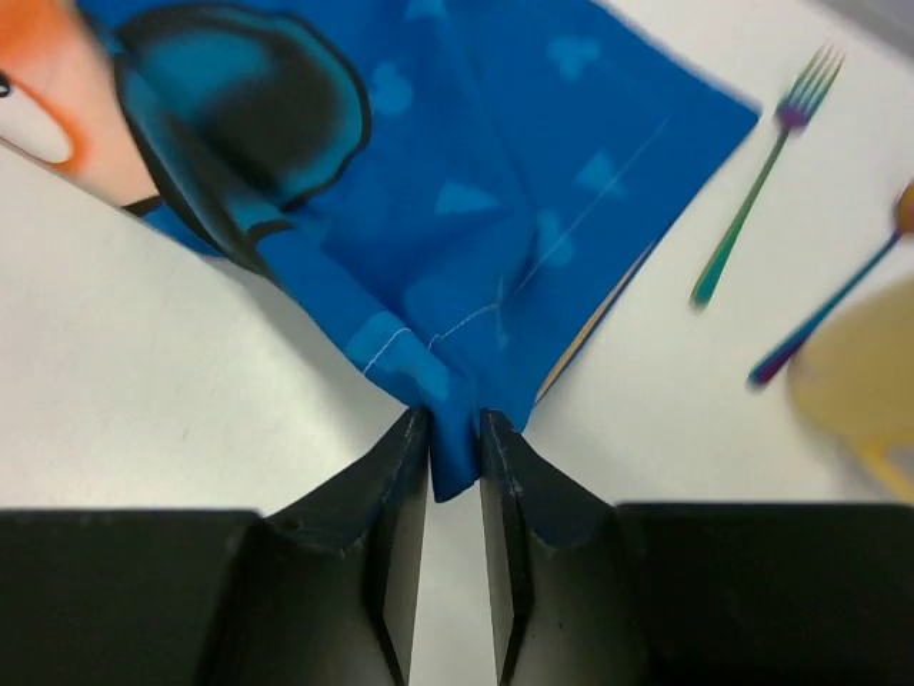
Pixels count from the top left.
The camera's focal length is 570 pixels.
Operator: If the fork at (801, 103) is moved to line up with the still gripper, must that move be to the right?
[1] Yes
[2] No
Robot: 2
Operator: Compared with the gripper, is the spoon at (763, 372) farther left?
[1] Yes
[2] No
Robot: 2
Operator: For reaching the fork at (801, 103), does the spoon at (763, 372) go up or down in the picture?
[1] up
[2] down
Robot: 1
